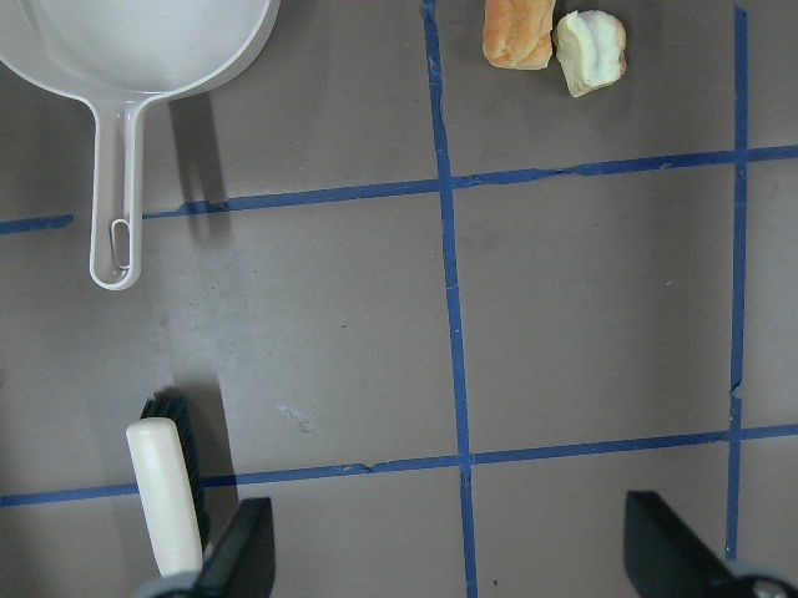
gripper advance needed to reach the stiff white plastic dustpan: 309 mm
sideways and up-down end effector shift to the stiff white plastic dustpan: left by 229 mm / up by 211 mm
